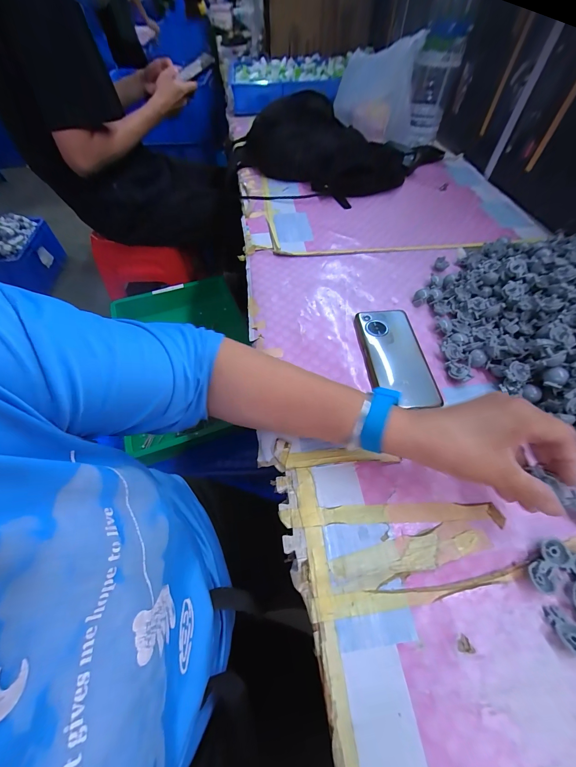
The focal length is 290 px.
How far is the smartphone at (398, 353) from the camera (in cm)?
39.9
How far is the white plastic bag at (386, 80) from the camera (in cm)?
71.4
